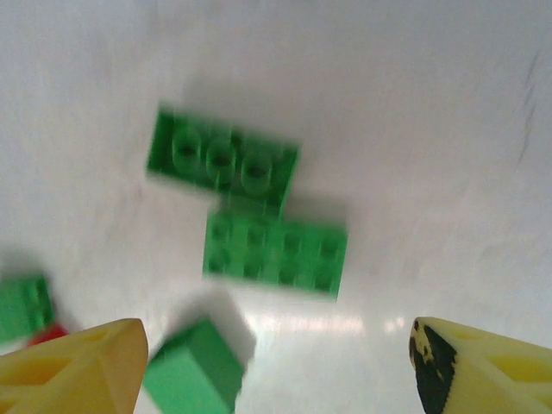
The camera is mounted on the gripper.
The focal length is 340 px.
Operator: How far away from the viewer does pixel column 403, row 297 sit?
Robot: 16.8 cm
Operator: Range to pixel column 316, row 216?
Robot: 16.7 cm
Operator: What's the distance between pixel column 403, row 297 and pixel column 316, row 216?
Robot: 6.0 cm
Operator: What's the depth to pixel column 491, row 215?
Robot: 15.6 cm
Operator: What's the depth of pixel column 319, row 210 in this frame?
Robot: 16.6 cm
